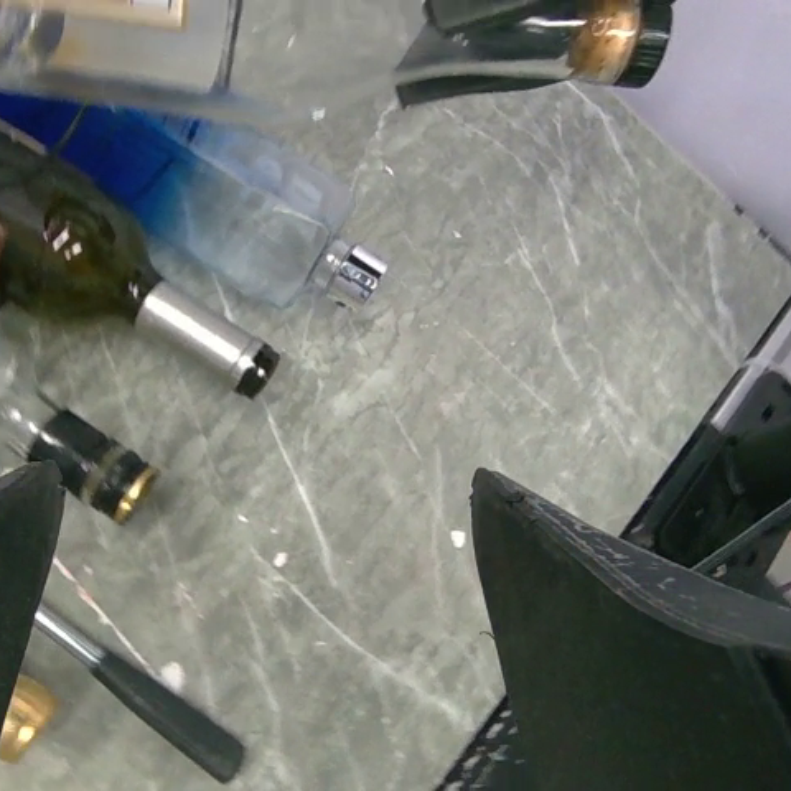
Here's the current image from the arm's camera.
Prompt: To reach the black handle seen at (170, 716), which way would the black cap seen at (656, 33) need to slide across the image, right or left?
Response: Left

Prompt: From what you can see on screen, is the black cap seen at (656, 33) up or down from the black handle seen at (170, 716)?
Response: Up

